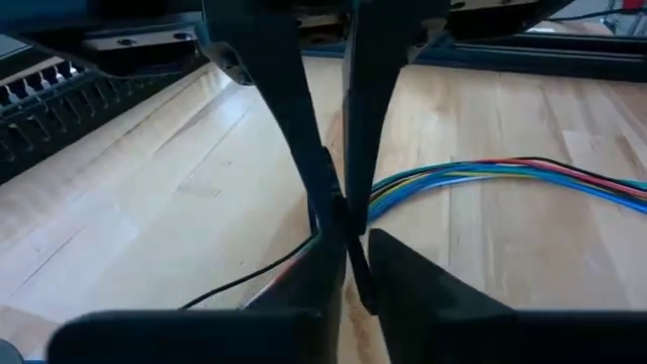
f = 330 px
the surface at (163,237) observed depth: 8 inches.
the surface at (394,198) observed depth: 9 inches.
the surface at (139,145) observed depth: 11 inches.
the surface at (268,252) observed depth: 8 inches.
